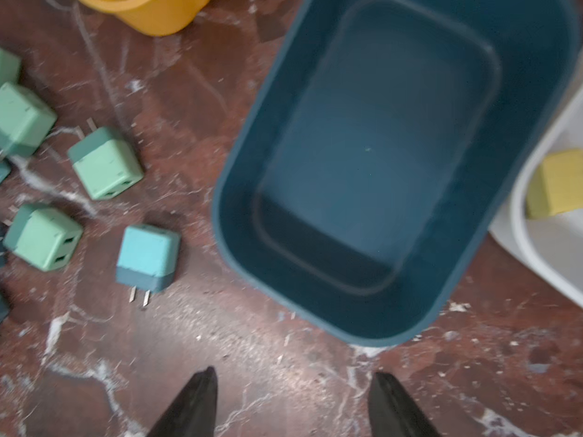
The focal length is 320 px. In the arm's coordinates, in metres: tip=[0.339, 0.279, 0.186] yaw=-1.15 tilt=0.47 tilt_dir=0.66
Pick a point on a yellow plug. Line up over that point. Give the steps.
Yellow plug: at (560, 187)
Going straight down, the gripper lands at: (316, 269)
Offset right in the picture ≈ 0.173 m
Offset up in the picture ≈ 0.064 m
Picture right, in the arm's axes = (cos(yaw), sin(yaw)) = (cos(-1.15), sin(-1.15)) = (0.408, -0.913)
Picture up, in the arm's axes = (-sin(yaw), cos(yaw)) = (0.913, 0.408)
Move = offset right × picture right + offset up × picture up = 0.173 × (0.408, -0.913) + 0.064 × (0.913, 0.408) = (0.129, -0.132) m
New position = tip + move = (0.339, 0.279) + (0.129, -0.132) = (0.468, 0.147) m
Length of the move = √(0.129² + (-0.132)²) = 0.185 m
Already lined up (within 0.02 m)? 0.185 ≥ 0.02, so no
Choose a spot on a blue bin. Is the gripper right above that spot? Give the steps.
Blue bin: at (408, 98)
Going straight down, the gripper lands at: (316, 269)
Offset right in the picture ≈ 0.074 m
Offset up in the picture ≈ 0.131 m
Picture right, in the arm's axes = (cos(yaw), sin(yaw)) = (cos(-1.15), sin(-1.15)) = (0.408, -0.913)
Picture up, in the arm's axes = (-sin(yaw), cos(yaw)) = (0.913, 0.408)
Move = offset right × picture right + offset up × picture up = 0.074 × (0.408, -0.913) + 0.131 × (0.913, 0.408) = (0.150, -0.014) m
New position = tip + move = (0.339, 0.279) + (0.150, -0.014) = (0.489, 0.265) m
Length of the move = √(0.150² + (-0.014)²) = 0.151 m
Lined up (within 0.02 m)? 0.151 ≥ 0.02, so no
